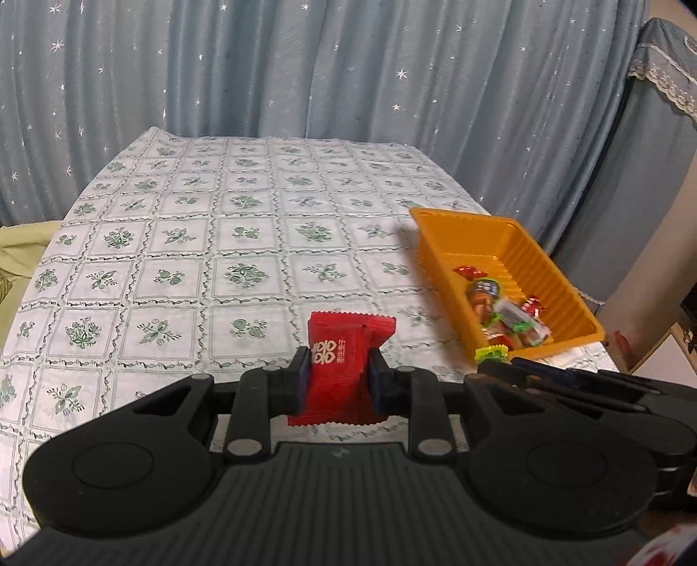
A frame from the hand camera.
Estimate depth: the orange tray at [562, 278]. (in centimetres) 39.1cm
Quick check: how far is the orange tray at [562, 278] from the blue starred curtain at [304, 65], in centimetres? 73.7cm
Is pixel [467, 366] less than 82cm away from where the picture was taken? yep
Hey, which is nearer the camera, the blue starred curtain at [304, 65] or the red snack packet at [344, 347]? the red snack packet
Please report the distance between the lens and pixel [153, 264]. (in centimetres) 37.8cm
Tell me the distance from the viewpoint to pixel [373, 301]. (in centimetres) 39.6cm
